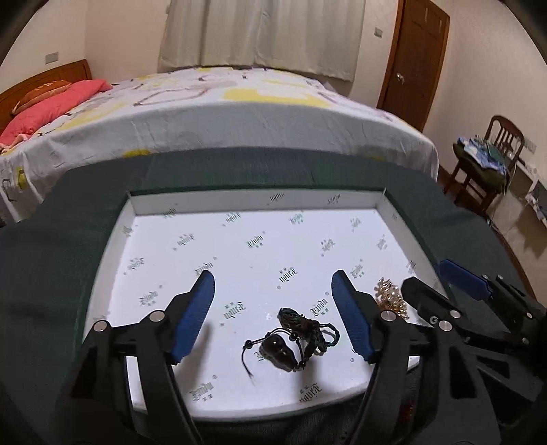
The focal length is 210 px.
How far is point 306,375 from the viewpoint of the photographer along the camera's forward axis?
124mm

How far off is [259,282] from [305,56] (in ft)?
5.87

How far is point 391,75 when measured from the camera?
4.812 ft

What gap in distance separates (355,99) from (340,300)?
213.9 centimetres

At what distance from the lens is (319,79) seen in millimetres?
1499

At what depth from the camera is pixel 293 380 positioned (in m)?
0.12

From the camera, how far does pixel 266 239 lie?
8.53 inches

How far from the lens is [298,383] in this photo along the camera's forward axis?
4.70 inches

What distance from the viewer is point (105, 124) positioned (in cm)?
33.5

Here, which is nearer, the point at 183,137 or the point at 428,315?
the point at 428,315

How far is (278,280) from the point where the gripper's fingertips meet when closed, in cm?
5.7

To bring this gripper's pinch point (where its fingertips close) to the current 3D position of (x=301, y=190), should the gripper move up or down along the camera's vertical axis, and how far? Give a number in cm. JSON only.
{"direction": "up", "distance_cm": 7.0}

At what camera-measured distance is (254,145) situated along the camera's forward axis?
41.9cm

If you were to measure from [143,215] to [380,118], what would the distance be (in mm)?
575

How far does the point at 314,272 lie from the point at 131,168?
368mm

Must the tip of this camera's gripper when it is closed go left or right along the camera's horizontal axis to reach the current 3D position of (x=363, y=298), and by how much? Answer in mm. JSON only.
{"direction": "right", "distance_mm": 41}

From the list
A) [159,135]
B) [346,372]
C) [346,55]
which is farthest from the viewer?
[346,55]

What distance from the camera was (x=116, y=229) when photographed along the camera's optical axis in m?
0.17

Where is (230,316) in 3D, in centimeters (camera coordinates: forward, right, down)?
(15.4, -3.4, 7.6)

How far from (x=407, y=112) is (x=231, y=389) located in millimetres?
2601

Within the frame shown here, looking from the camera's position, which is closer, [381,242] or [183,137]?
[381,242]

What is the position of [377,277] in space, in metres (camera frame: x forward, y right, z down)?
(0.195, 0.107, 0.059)

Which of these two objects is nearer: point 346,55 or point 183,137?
point 183,137

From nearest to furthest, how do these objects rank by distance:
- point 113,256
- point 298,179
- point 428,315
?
1. point 428,315
2. point 113,256
3. point 298,179

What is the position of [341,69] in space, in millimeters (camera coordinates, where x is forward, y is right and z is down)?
(1411, 587, -1313)

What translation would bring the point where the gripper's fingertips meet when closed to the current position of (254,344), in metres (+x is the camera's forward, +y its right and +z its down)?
(0.009, -0.015, 0.058)

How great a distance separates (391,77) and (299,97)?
1853mm
